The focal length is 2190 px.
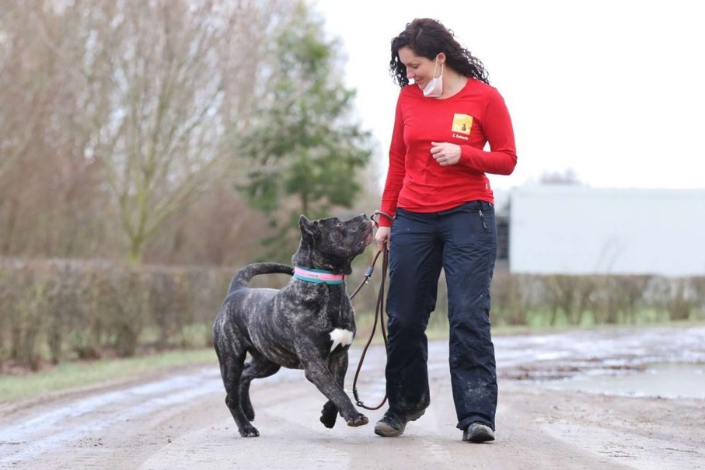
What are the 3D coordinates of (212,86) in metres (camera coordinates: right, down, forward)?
(-3.51, -3.73, 54.99)

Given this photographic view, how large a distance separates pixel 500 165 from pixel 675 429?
4.02 meters

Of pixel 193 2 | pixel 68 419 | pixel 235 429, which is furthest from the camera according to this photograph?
pixel 193 2

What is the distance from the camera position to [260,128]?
58.3m

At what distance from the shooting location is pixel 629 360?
116 feet

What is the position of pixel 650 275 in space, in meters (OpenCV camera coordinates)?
(8.28, 1.12, 60.98)

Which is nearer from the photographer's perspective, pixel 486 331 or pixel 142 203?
pixel 486 331

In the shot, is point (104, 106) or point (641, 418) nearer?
point (641, 418)

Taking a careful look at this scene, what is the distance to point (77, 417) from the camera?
20.0 metres

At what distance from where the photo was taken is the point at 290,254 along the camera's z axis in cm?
7319

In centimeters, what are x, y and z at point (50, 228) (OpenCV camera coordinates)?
(-930, -19, 6755)

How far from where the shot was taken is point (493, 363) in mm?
13650

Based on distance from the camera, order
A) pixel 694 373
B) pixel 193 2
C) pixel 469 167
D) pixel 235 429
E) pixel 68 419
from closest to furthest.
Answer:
pixel 469 167, pixel 235 429, pixel 68 419, pixel 694 373, pixel 193 2

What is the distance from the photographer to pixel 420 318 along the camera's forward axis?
46.3ft

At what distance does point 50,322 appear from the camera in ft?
108

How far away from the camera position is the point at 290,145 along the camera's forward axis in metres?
71.6

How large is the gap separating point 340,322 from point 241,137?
44650 mm

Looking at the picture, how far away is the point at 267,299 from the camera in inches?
571

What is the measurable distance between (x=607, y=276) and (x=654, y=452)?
4729cm

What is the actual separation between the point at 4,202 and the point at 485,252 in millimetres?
49252

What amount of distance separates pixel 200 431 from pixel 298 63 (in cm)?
5617

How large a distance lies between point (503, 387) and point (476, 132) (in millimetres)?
12522

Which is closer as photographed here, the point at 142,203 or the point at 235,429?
the point at 235,429
